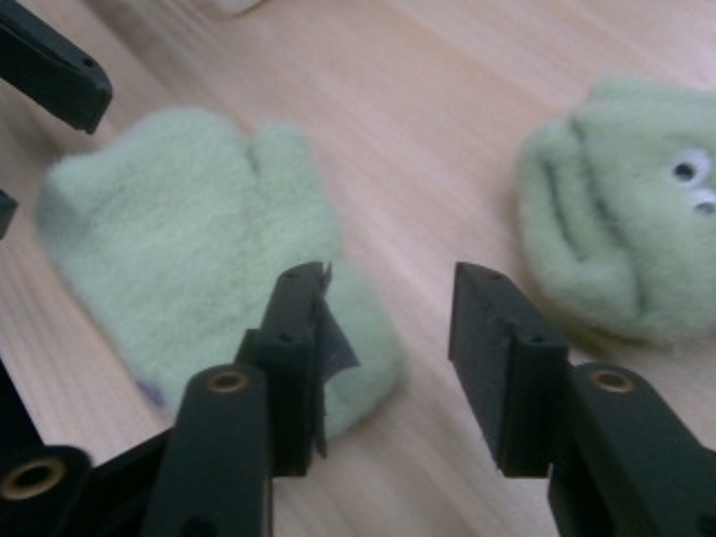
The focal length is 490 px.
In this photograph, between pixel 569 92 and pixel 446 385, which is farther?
pixel 569 92

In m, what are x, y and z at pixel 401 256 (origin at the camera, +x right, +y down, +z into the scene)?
(0.013, -0.004, 0.150)

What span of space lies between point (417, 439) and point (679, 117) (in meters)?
0.111

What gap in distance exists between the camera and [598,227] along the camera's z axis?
0.420 feet

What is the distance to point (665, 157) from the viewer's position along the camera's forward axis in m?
0.128

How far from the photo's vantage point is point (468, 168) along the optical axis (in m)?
0.162

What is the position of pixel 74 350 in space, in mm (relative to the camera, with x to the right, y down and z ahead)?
(-87, 25, 145)

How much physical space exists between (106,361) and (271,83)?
0.117 metres

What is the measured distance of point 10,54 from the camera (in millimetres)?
142

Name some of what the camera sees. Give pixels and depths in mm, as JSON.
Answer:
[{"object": "mitten", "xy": [195, 245], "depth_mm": 120}]

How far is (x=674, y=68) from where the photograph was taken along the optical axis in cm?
17.4

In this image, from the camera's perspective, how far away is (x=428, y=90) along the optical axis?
0.587 feet

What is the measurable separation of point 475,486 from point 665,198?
0.087 m

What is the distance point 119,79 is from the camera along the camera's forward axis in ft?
0.642

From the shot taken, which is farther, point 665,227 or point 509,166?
point 509,166

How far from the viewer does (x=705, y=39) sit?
17.8cm

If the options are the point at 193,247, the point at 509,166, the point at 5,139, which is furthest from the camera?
the point at 5,139

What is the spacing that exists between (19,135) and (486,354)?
0.200 meters
